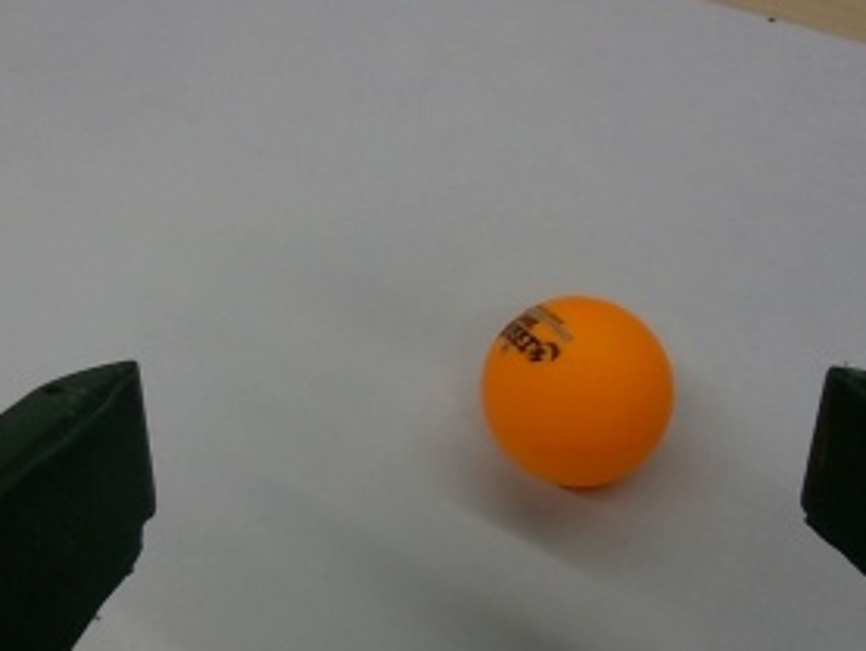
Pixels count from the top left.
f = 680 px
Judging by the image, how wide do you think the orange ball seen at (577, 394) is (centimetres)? approx. 3.7cm
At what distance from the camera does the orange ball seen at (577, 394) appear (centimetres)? approx. 12.7cm
